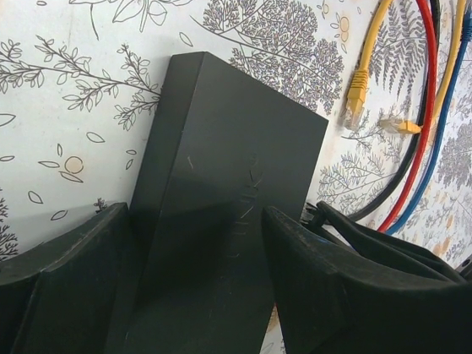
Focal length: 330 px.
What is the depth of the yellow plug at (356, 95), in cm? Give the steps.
True size ≈ 4.4 cm
Opposite edges: (351, 129), (360, 70)
Apparent size = √((360 - 351)² + (129 - 70)²) = 60 px
Depth = focal length · true size / apparent size = 330 · 4.4 / 60 = 24.2 cm
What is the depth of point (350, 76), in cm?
24.4
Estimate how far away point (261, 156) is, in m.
0.17
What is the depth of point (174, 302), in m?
0.15
